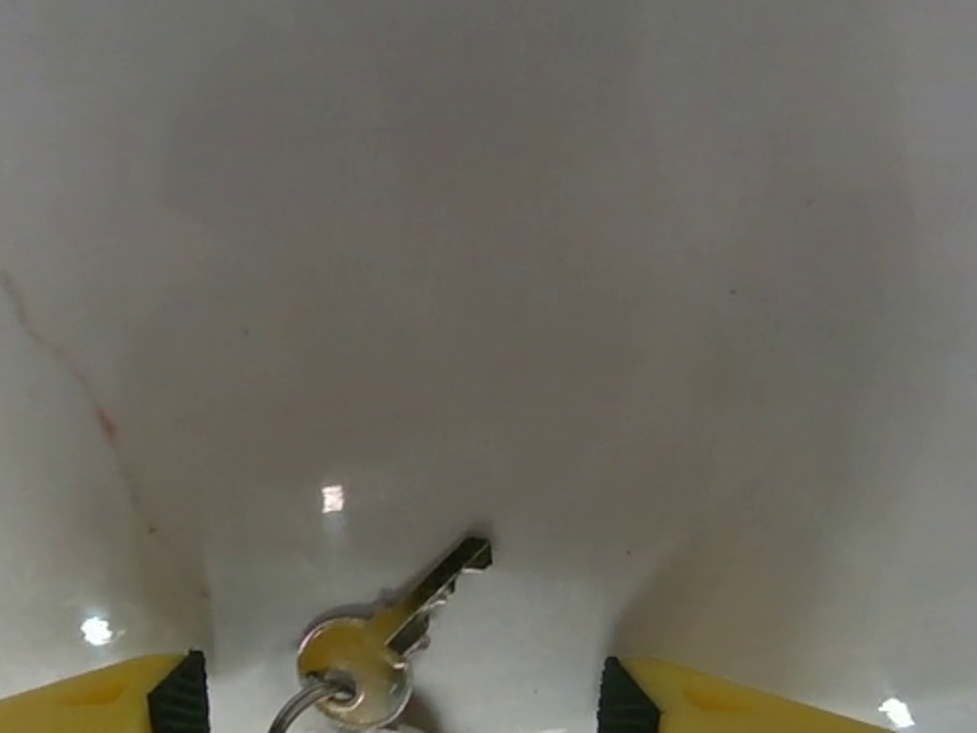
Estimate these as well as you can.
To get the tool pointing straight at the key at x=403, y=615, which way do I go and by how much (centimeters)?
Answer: left: 0.0; up: 1.1
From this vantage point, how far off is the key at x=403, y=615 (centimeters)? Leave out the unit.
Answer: 9.1
